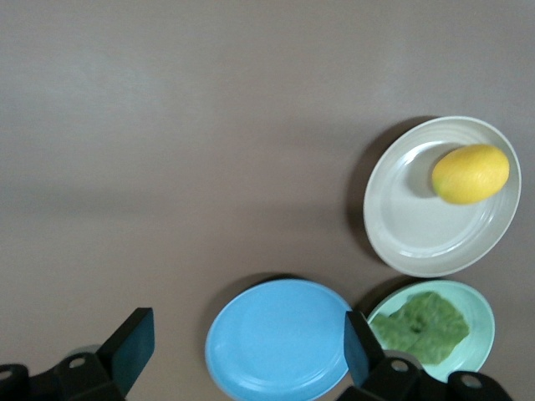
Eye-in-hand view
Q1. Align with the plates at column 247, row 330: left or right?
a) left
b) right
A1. a

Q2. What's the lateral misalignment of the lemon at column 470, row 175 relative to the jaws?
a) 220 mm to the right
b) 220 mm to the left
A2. a

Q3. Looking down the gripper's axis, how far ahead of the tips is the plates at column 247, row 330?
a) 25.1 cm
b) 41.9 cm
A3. a

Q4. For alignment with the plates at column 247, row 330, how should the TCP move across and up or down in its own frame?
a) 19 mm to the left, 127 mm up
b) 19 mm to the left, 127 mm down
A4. b

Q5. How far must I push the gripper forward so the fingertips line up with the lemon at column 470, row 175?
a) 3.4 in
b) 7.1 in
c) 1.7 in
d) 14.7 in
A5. b

